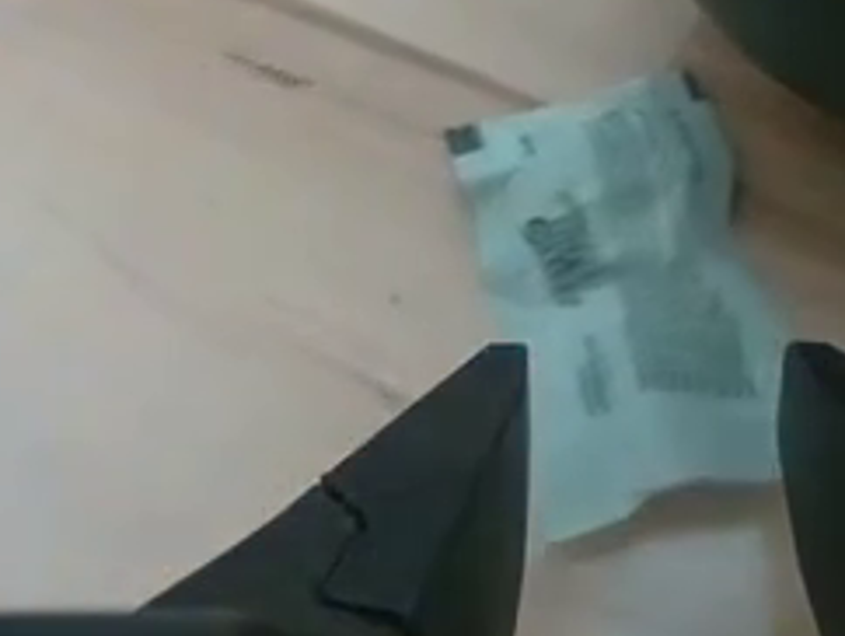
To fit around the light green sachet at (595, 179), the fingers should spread 3 centimetres.
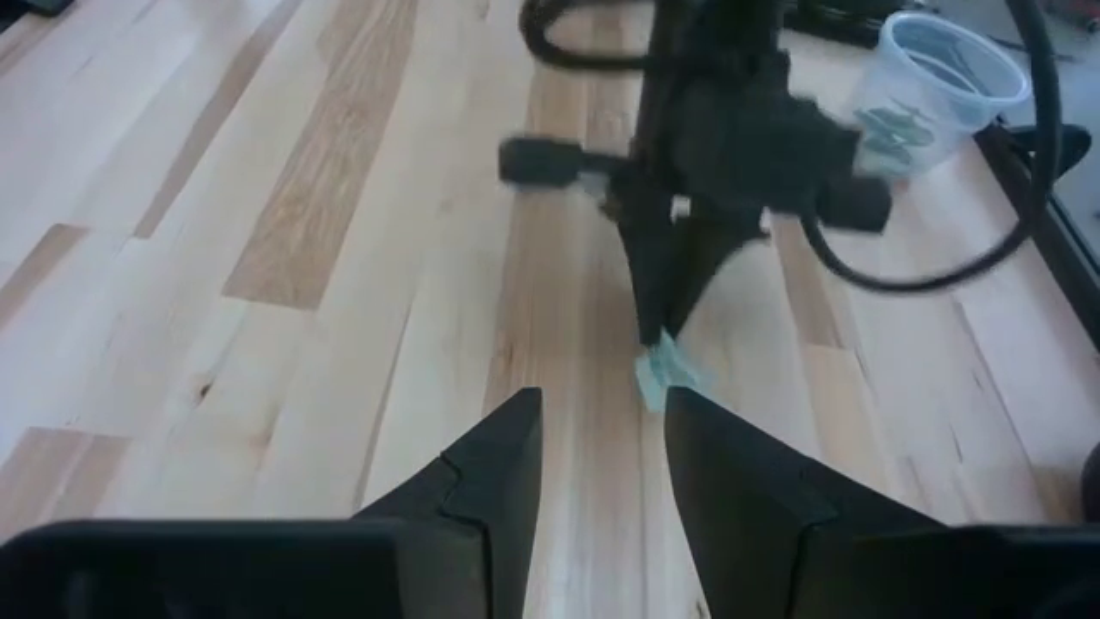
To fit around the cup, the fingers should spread 9 centimetres.
